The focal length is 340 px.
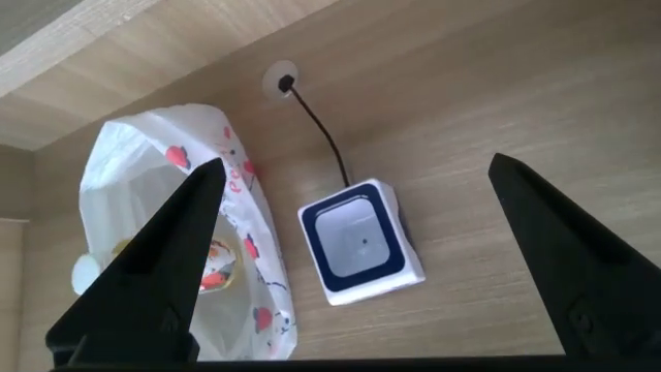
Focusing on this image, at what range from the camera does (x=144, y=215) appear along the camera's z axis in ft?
1.463

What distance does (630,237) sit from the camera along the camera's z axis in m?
0.293

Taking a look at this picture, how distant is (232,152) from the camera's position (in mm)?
428

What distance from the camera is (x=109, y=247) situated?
1.261 feet

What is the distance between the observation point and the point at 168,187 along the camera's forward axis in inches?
18.92

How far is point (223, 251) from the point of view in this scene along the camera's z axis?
42.7 centimetres
